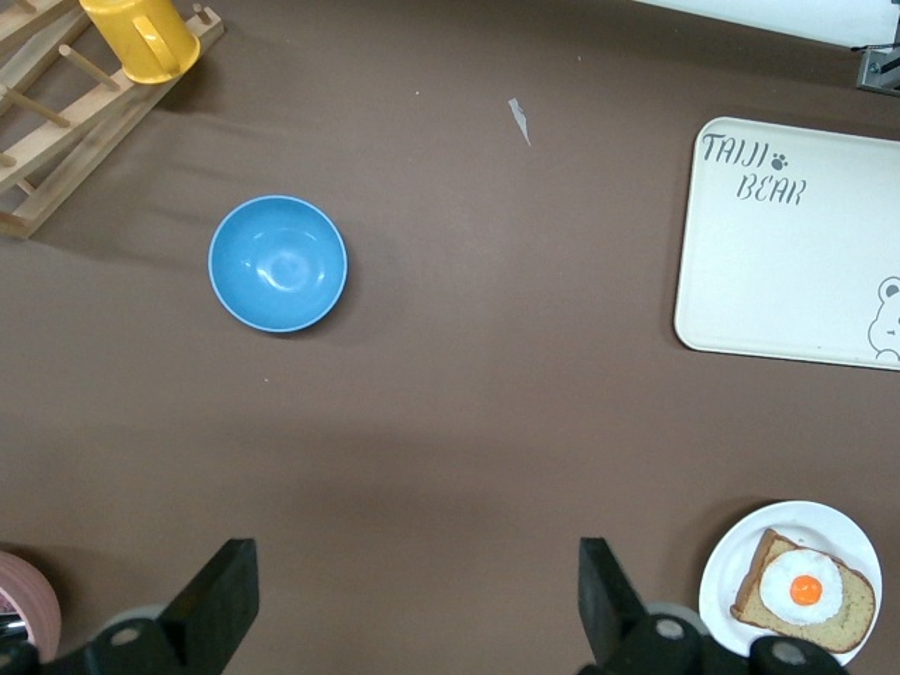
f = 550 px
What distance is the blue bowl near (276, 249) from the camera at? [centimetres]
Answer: Depth: 56.8 centimetres.
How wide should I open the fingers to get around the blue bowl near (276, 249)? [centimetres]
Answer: Best guess: 13.4 centimetres.
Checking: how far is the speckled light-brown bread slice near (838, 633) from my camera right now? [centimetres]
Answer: 61.8 centimetres.
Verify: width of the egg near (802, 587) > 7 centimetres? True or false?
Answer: True.
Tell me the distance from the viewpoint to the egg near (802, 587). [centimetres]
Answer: The camera is 61.3 centimetres from the egg near (802, 587).
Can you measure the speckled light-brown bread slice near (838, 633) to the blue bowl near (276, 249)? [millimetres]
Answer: I'd say 760 millimetres.
